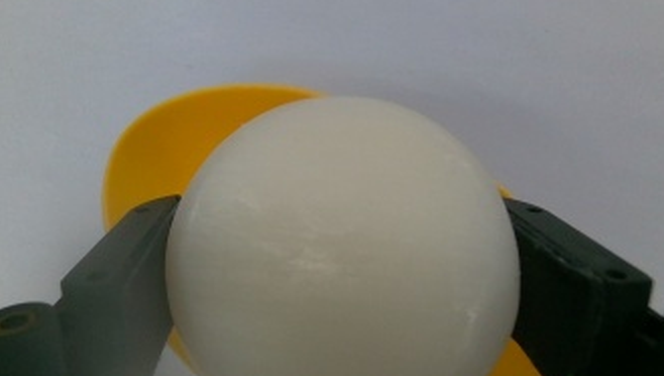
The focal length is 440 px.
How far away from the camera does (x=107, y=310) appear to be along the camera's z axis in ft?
0.204

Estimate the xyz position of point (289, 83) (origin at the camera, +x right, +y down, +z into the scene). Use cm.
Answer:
(-1.7, -4.2, 17.7)

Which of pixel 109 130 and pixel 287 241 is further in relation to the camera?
pixel 109 130

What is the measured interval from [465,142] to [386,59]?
0.045m

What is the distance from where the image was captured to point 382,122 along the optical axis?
0.083 m

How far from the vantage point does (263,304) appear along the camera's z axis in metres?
0.071

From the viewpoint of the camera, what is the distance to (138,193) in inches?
4.56

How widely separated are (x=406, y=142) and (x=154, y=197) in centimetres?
7.6

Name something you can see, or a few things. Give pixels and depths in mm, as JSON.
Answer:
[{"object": "yellow-orange bowl", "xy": [170, 140], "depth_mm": 122}, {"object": "white ball", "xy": [342, 265], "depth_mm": 71}]

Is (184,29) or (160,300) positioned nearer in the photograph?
(160,300)

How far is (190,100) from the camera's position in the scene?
0.393ft

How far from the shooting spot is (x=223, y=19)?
0.611 feet

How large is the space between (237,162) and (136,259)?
0.079 feet

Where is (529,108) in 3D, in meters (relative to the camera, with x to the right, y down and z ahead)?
(0.074, -0.030, 0.172)

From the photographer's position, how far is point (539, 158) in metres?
0.167

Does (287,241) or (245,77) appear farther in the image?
(245,77)

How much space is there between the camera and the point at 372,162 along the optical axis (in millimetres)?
77

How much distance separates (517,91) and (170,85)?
0.453ft
